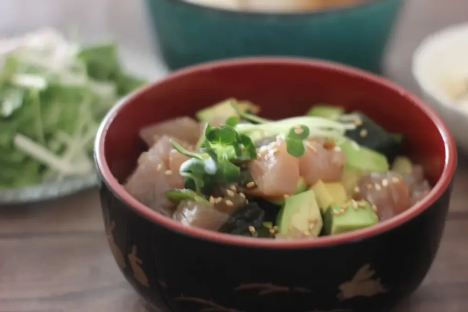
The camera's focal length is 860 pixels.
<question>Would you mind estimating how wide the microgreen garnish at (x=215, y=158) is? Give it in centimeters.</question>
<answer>2.5 cm.</answer>
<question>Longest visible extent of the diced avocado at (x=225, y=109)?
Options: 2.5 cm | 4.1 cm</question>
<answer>2.5 cm</answer>
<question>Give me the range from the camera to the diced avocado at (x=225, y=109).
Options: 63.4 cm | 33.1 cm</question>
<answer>33.1 cm</answer>
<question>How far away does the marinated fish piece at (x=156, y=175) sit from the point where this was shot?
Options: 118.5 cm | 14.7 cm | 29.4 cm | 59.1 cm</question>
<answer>29.4 cm</answer>
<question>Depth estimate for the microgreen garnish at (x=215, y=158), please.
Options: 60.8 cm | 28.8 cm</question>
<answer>28.8 cm</answer>
